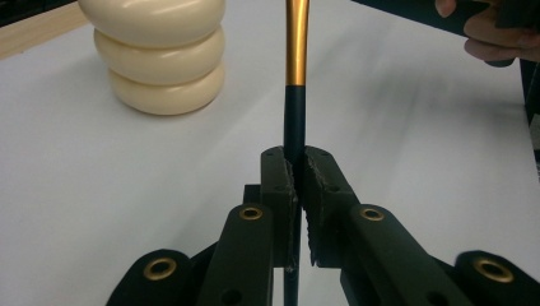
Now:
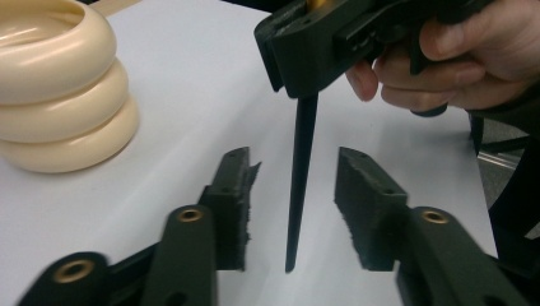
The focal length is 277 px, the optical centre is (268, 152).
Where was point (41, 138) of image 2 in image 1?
[150, 83]
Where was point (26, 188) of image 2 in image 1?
[125, 128]
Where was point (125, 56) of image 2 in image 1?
hidden
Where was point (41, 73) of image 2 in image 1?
[170, 23]
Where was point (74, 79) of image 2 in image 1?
[190, 32]
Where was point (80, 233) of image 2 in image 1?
[175, 171]
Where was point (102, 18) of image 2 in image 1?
out of view
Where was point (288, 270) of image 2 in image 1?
hidden
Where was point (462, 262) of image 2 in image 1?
on the gripper
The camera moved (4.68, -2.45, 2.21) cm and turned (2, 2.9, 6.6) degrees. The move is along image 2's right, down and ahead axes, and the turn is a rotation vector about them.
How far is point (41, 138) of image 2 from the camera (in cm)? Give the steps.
Same point in image 1: (150, 83)
Lens distortion: small
Corrected for the turn = (150, 83) rotated by (-2, -2.9, -6.6) degrees = (127, 107)
Disparity in x = 127 - 41 = 86 px
Pixels from centre = 127 - 268 = -141 px
Depth = (focal length * move right - pixels from centre * move ahead) / disparity = (277 * 4.68 - (-141) * 2.21) / 86 = (1296.36 - (-311.61)) / 86 = 1607.97 / 86 = 18.7 cm
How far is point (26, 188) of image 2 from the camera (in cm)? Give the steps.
Same point in image 1: (125, 128)
Lens distortion: small
Corrected for the turn = (125, 128) rotated by (-2, -2.9, -6.6) degrees = (106, 155)
Disparity in x = 106 - 26 = 80 px
Pixels from centre = 106 - 268 = -162 px
Depth = (focal length * move right - pixels from centre * move ahead) / disparity = (277 * 4.68 - (-162) * 2.21) / 80 = (1296.36 - (-358.02)) / 80 = 1654.38 / 80 = 20.7 cm
